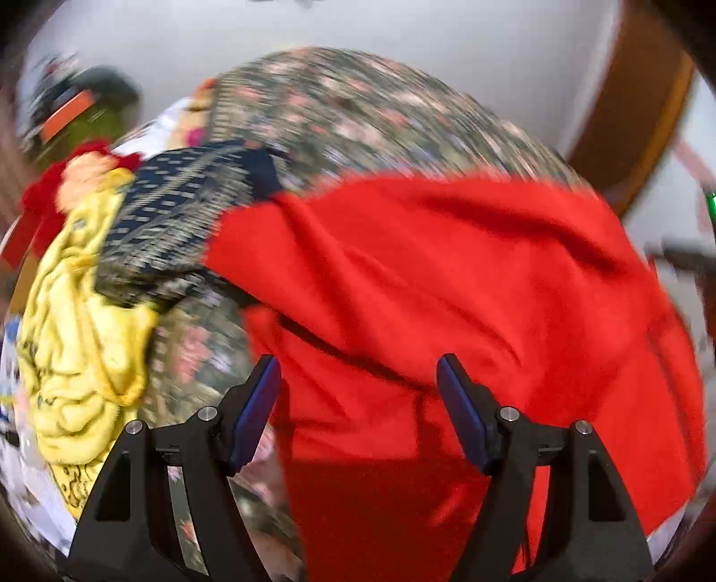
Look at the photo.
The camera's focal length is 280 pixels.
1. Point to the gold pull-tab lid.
No gold pull-tab lid in view, so I can't say.
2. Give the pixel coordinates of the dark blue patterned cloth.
(179,215)
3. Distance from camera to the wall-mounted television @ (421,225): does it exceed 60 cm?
I don't see a wall-mounted television.
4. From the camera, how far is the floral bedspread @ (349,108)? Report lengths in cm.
36.6 cm.
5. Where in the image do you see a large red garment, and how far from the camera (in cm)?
(448,287), 19.0 cm
